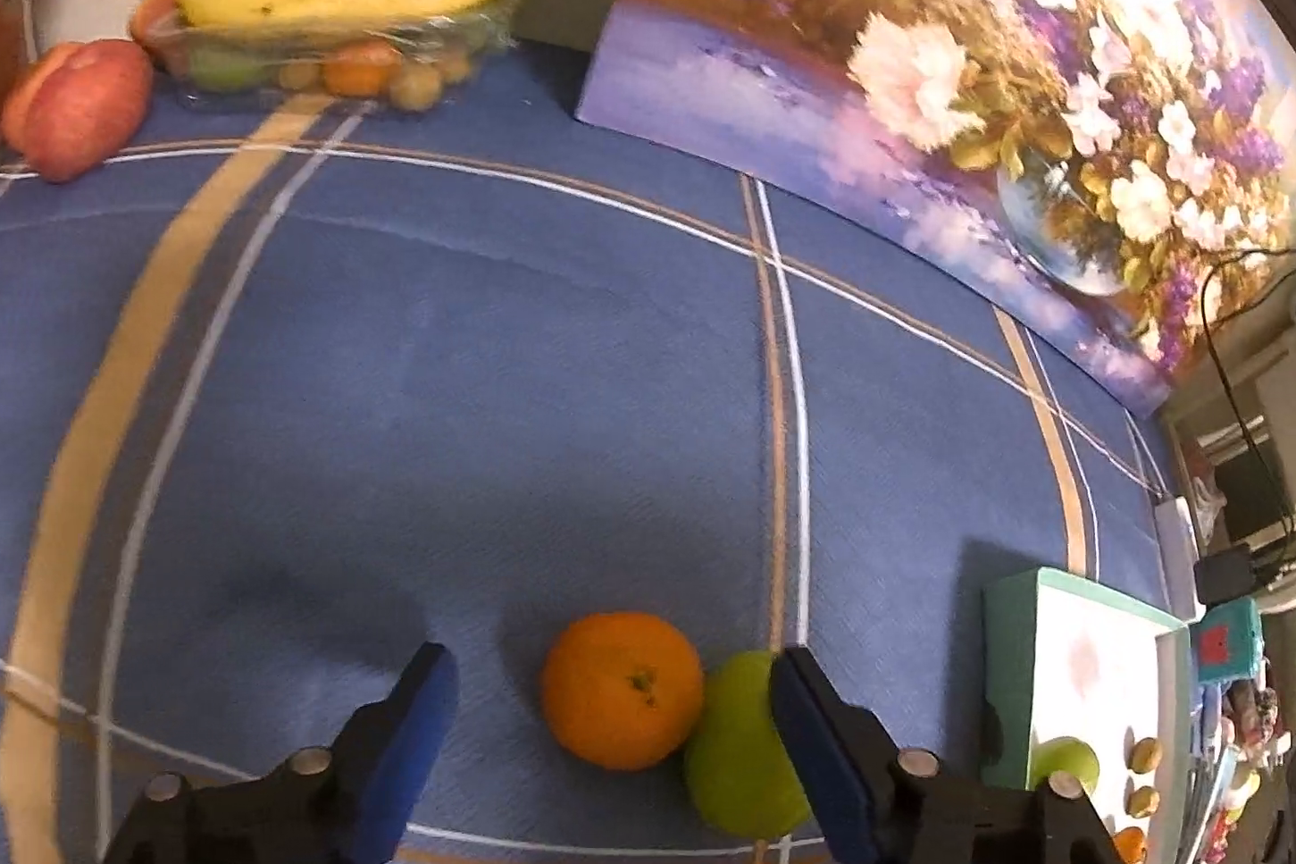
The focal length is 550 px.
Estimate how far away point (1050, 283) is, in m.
0.259
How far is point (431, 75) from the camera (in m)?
0.180
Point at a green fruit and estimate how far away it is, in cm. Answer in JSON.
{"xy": [745, 789], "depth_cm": 11.0}
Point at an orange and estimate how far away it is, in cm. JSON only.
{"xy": [622, 684], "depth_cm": 11.2}
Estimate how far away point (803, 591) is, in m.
0.163
